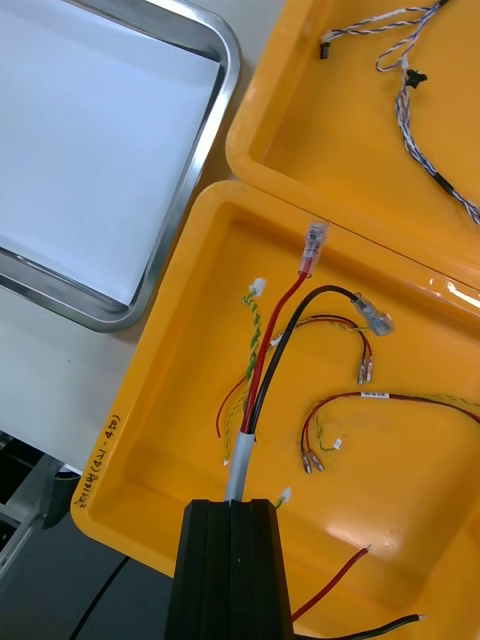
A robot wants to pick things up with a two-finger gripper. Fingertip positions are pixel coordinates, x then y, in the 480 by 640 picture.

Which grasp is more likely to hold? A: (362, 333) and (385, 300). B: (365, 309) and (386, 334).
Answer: A

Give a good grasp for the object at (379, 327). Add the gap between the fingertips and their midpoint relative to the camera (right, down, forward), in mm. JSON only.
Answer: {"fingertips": [[352, 325], [370, 289]], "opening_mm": 32, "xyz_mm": [101, -9, 308]}

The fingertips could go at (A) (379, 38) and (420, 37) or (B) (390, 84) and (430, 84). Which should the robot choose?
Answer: B

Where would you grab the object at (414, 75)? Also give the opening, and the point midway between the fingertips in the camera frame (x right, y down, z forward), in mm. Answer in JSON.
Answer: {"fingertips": [[384, 82], [436, 82]], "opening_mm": 37, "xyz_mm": [135, -179, 295]}

